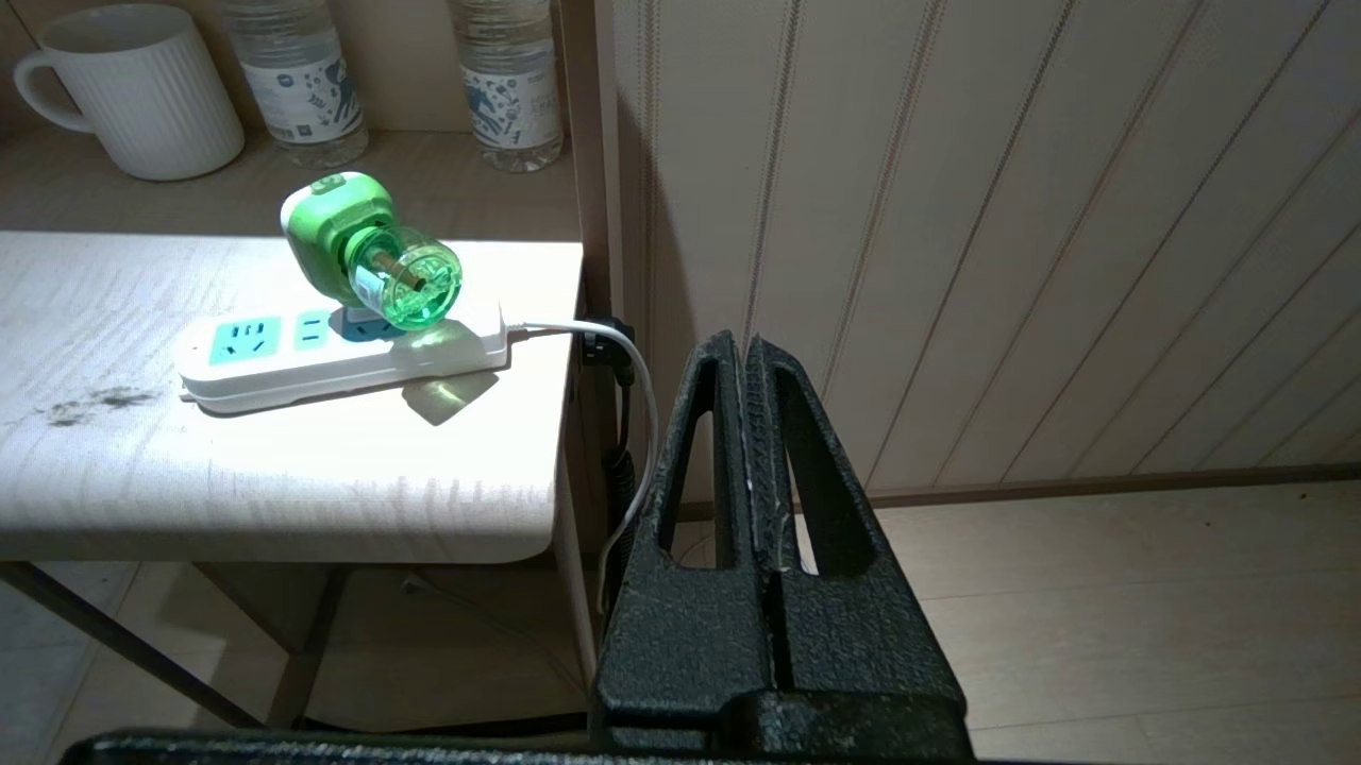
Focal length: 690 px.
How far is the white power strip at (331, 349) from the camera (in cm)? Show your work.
Real span ≈ 17.1 cm
Edge pixels: (177, 371), (504, 325)
Span in pixels = √((504 - 177)² + (371 - 325)²) = 330 px
Distance from the camera = focal length · real span / span in pixels = 690 · 17.1 / 330 = 35.8 cm
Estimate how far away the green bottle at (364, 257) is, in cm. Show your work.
Real span ≈ 5.1 cm
Edge pixels: (328, 297), (397, 223)
Span in pixels = √((397 - 328)² + (297 - 223)²) = 101 px
Distance from the camera = focal length · real span / span in pixels = 690 · 5.1 / 101 = 34.8 cm
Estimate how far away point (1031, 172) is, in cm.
67.7
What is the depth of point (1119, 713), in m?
1.065
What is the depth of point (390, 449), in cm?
37.4
